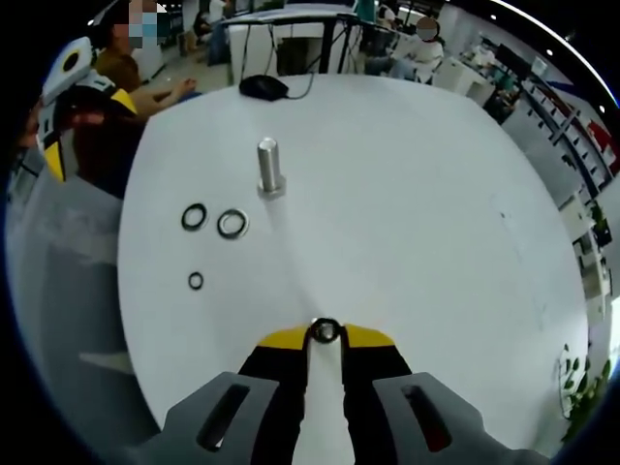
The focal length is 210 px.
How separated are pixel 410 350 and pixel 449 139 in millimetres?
413

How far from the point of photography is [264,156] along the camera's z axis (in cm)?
17.3

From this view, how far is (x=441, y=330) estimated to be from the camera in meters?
0.18

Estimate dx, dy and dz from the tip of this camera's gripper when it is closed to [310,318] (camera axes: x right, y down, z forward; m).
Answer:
(-0.010, 0.011, 0.048)

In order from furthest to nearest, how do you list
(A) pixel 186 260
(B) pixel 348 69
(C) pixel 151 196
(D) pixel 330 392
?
1. (B) pixel 348 69
2. (C) pixel 151 196
3. (A) pixel 186 260
4. (D) pixel 330 392

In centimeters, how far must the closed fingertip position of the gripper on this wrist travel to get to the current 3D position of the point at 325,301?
5.6

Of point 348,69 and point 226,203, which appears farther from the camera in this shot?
point 348,69

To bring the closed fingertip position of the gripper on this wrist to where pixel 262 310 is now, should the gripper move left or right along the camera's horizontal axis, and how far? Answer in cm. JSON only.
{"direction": "left", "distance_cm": 5.4}

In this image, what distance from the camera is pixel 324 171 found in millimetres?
247

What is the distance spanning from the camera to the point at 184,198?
0.699ft

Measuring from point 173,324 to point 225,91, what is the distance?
0.45 m

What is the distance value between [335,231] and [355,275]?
5.1 cm

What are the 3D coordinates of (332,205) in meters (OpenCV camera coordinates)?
(0.017, -0.034, 0.227)

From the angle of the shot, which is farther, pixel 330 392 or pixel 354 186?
pixel 354 186

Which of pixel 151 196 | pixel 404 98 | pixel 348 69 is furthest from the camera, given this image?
pixel 348 69

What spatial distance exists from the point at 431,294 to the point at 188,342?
254 millimetres

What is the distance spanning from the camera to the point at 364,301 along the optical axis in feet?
0.61

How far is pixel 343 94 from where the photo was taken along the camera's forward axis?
1.158 ft

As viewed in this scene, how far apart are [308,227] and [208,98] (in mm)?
380

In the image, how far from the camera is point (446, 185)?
0.879ft

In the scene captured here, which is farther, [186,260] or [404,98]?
[404,98]

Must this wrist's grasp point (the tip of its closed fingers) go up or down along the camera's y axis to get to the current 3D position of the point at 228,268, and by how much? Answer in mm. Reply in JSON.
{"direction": "up", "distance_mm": 30}

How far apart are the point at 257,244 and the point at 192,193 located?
11.5cm

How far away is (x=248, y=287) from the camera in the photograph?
180 mm

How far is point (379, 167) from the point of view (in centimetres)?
26.3

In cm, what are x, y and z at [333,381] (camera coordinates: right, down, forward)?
(1.4, 12.9, 15.0)

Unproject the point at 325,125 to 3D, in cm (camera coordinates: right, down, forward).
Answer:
(1.3, -17.6, 29.3)
